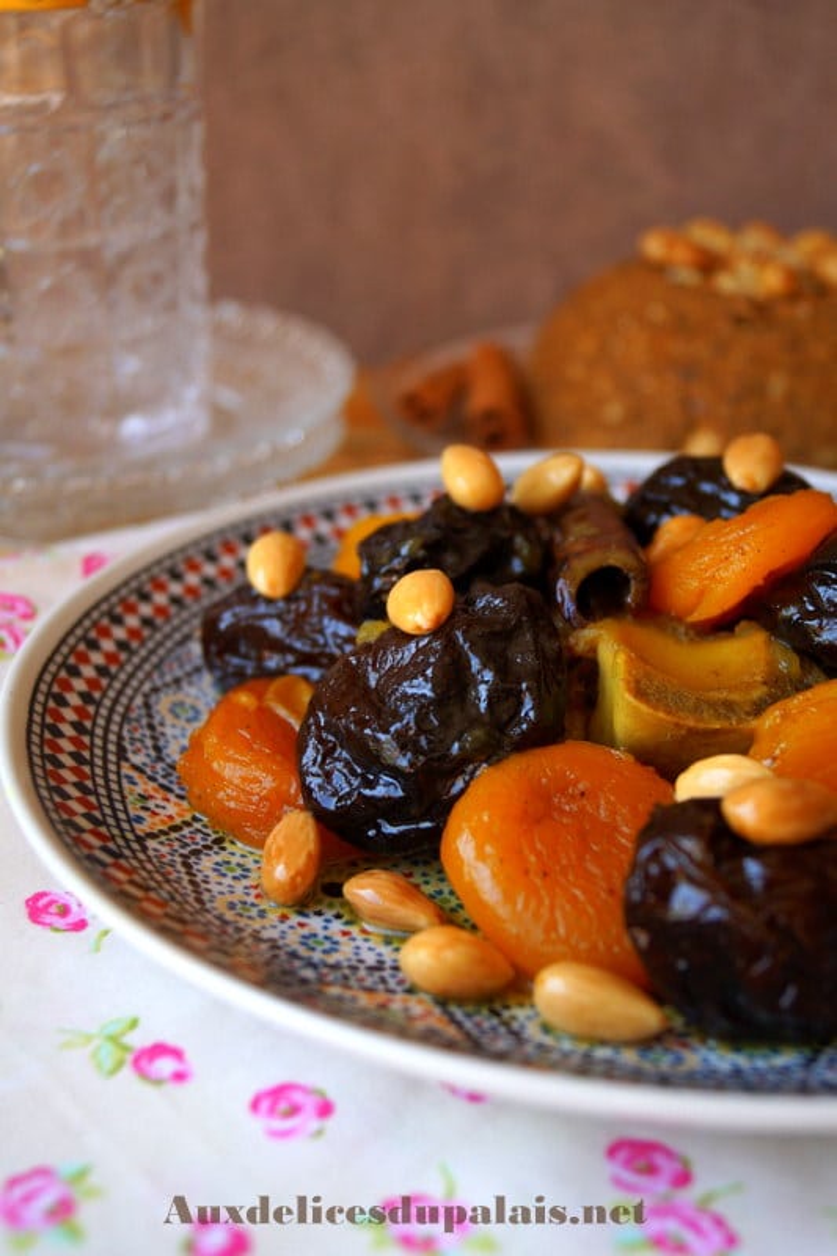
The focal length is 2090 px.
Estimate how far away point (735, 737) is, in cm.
31.0
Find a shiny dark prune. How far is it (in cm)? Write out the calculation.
Pixel: (429, 716)
Edges: (313, 810), (548, 619)
Size in pixels = sqrt((548 - 313)^2 + (810 - 619)^2) = 303 px
Physical size: about 4.5 cm
Depth = focal length * physical size / size in pixels = 2090 * 4.5 / 303 = 31.0 cm
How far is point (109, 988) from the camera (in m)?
0.289
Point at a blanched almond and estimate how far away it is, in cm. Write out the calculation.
Pixel: (595, 1004)
Edges: (534, 983), (665, 1027)
Size in pixels = sqrt((665 - 534)^2 + (1027 - 983)^2) = 138 px
Physical size: about 1.8 cm
Depth = focal length * physical size / size in pixels = 2090 * 1.8 / 138 = 27.3 cm
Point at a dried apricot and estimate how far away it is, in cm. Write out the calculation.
Pixel: (551, 854)
Edges: (533, 974), (570, 741)
Size in pixels = sqrt((570 - 533)^2 + (974 - 741)^2) = 236 px
Physical size: about 3.3 cm
Depth = focal length * physical size / size in pixels = 2090 * 3.3 / 236 = 29.2 cm
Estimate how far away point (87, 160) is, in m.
0.456
